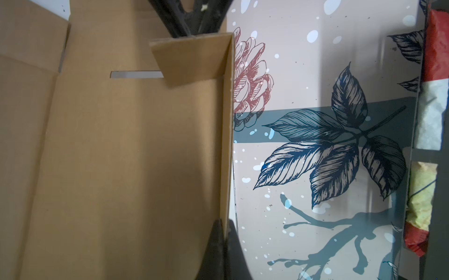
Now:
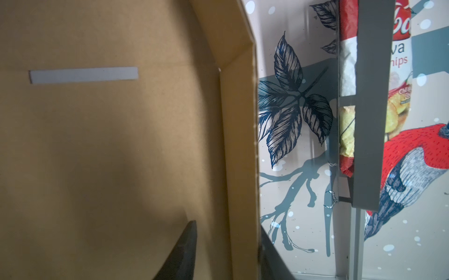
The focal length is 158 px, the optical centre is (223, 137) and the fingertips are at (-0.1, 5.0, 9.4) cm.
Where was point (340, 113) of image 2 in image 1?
[413, 168]
